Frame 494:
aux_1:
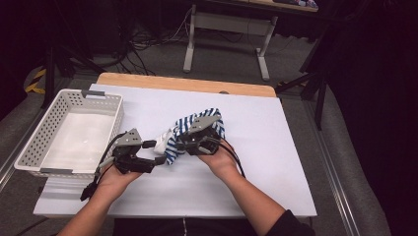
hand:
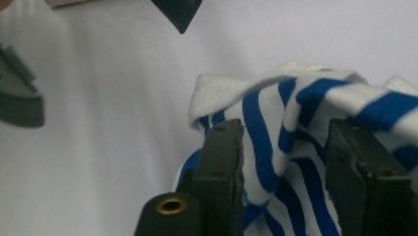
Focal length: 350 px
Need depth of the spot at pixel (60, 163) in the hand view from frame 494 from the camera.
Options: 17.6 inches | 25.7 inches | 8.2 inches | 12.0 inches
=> 8.2 inches
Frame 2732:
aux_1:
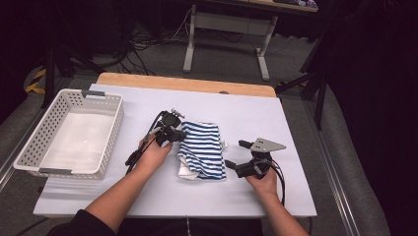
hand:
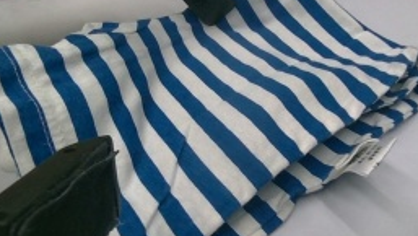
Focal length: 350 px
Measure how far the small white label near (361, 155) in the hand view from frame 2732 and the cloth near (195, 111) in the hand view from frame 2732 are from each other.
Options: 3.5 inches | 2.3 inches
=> 3.5 inches
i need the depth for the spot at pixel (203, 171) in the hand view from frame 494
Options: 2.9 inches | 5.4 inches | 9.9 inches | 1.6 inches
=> 2.9 inches
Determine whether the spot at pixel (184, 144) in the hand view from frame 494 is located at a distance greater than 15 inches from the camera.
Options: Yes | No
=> No
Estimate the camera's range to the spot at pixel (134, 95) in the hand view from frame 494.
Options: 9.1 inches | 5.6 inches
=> 9.1 inches
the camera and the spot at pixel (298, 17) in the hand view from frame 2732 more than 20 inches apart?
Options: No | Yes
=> No
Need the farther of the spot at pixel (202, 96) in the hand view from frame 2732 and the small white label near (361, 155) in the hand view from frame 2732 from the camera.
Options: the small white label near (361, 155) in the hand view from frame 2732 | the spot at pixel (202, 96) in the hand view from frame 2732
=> the spot at pixel (202, 96) in the hand view from frame 2732
